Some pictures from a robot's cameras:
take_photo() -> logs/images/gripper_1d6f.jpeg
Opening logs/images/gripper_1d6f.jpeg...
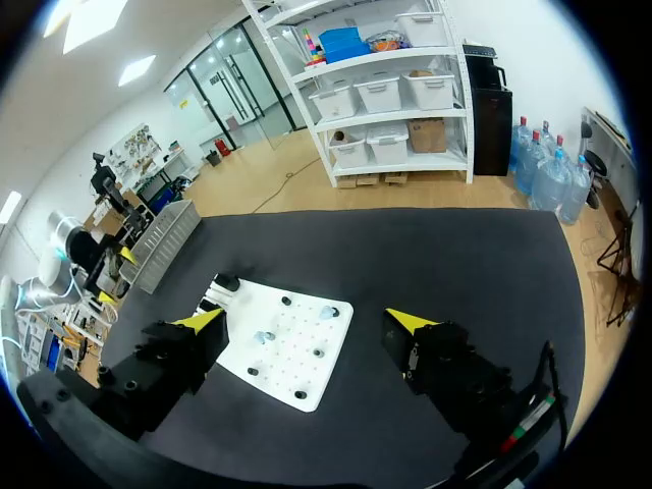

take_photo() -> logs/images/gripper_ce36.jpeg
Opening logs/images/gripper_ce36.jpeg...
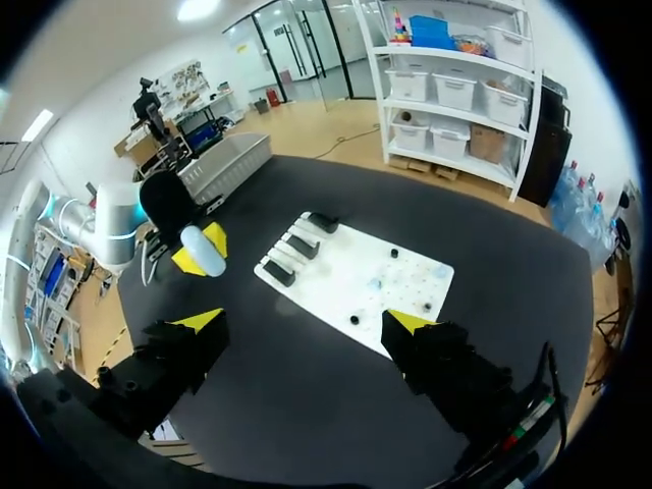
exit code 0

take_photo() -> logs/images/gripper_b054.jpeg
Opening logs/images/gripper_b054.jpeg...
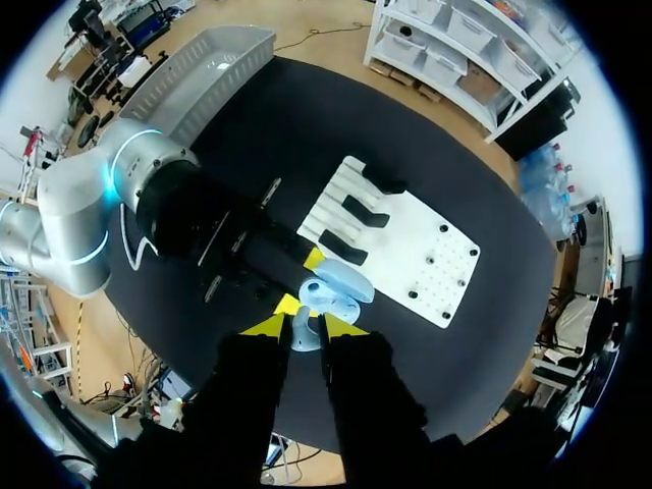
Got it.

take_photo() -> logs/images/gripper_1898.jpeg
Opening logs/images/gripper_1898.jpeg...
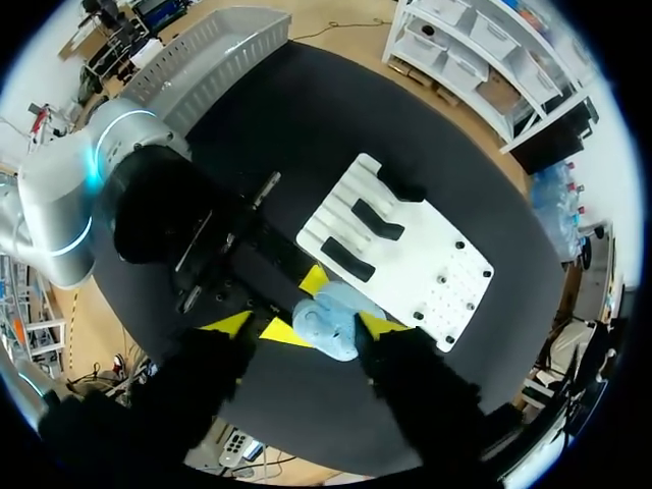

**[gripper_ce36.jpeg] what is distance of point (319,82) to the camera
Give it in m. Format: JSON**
{"estimate_m": 2.80}

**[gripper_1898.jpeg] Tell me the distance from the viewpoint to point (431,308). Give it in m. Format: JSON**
{"estimate_m": 0.26}

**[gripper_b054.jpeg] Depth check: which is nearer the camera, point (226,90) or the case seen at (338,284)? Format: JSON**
{"estimate": "case seen at (338,284)"}

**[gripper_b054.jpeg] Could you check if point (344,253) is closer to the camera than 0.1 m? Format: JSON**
{"estimate": false}

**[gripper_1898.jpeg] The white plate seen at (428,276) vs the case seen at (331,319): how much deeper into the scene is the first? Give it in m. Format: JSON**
{"estimate_m": 0.15}

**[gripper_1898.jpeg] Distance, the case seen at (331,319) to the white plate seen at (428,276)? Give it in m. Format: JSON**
{"estimate_m": 0.21}

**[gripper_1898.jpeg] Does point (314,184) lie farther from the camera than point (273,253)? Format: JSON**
{"estimate": true}

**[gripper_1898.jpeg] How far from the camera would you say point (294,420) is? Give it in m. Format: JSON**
{"estimate_m": 0.25}

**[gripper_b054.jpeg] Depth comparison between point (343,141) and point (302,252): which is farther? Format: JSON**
{"estimate": "point (343,141)"}

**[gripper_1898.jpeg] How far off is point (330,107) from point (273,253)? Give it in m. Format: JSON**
{"estimate_m": 0.28}

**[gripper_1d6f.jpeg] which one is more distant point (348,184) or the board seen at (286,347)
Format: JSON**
{"estimate": "point (348,184)"}

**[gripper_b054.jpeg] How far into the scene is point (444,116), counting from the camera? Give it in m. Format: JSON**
{"estimate_m": 1.18}

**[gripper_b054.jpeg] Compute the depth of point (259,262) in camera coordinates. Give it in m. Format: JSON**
{"estimate_m": 0.31}

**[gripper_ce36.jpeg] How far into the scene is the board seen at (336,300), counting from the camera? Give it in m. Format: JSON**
{"estimate_m": 0.30}

